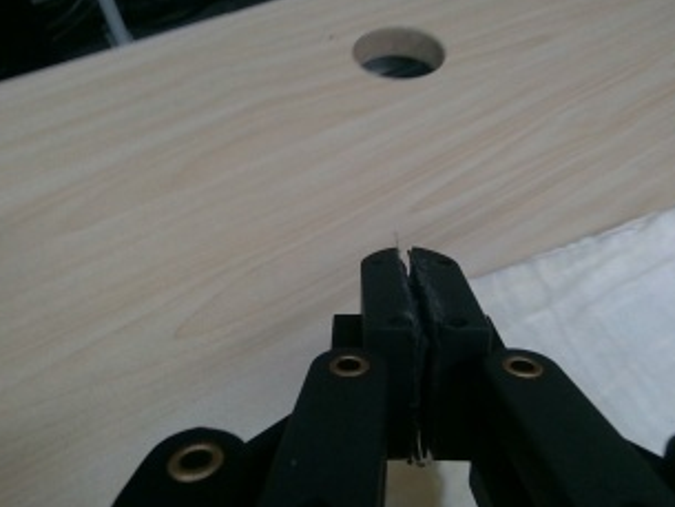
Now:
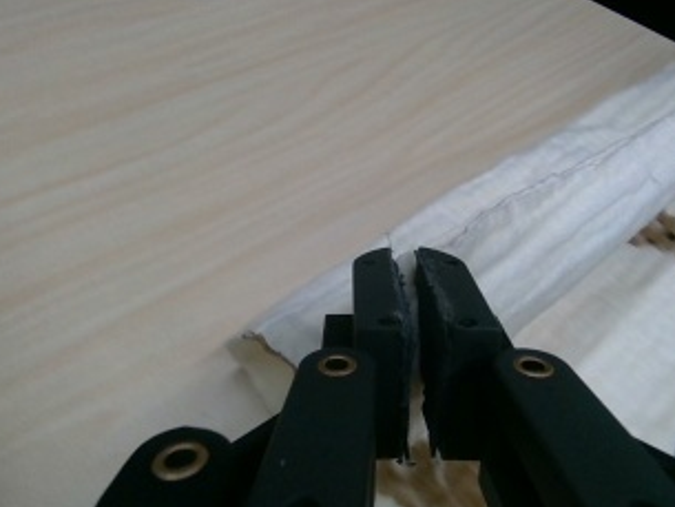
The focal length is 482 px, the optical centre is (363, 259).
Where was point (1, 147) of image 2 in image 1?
[184, 364]
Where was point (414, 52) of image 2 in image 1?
out of view
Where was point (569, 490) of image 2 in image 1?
on the gripper
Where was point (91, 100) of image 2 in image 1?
[295, 273]
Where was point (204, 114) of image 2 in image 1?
hidden
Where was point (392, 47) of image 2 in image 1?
out of view
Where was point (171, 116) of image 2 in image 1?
hidden
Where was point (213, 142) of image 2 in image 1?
hidden
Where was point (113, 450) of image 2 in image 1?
out of view
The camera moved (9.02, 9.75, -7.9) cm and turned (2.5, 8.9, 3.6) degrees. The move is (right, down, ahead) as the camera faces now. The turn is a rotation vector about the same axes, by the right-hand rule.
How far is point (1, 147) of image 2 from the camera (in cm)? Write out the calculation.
Match in image 1: (184, 364)
Lens distortion: small
Without the rotation = (184, 364) rotated by (-2.5, -8.9, -3.6) degrees = (99, 409)
Disparity in y = 409 - 147 = 262 px
Pixels from centre = 409 - 259 = 150 px
Depth = (focal length * move down - pixels from centre * move ahead) / disparity = (482 * 9.75 - 150 * (-7.9)) / 262 = (4699.5 - (-1185)) / 262 = 5884.5 / 262 = 22.5 cm
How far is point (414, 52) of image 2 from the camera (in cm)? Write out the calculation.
Match in image 1: out of view, so can't triangulate
Depth by eye ≈ 30.8 cm
